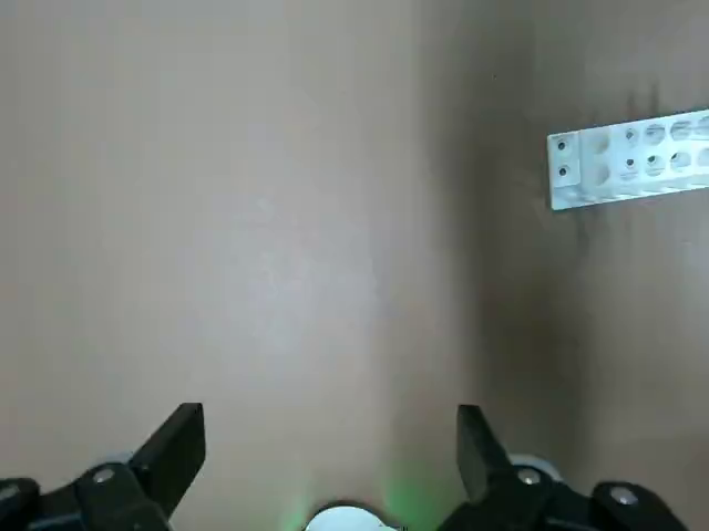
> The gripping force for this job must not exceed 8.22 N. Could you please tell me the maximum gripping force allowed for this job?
The maximum gripping force allowed is 8.22 N.
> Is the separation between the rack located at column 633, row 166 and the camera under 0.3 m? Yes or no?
no
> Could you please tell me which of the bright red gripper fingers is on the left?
Neither; both fingers are black.
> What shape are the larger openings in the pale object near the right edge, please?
Round
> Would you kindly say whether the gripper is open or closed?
The gripper is open, with its two fingers well apart.
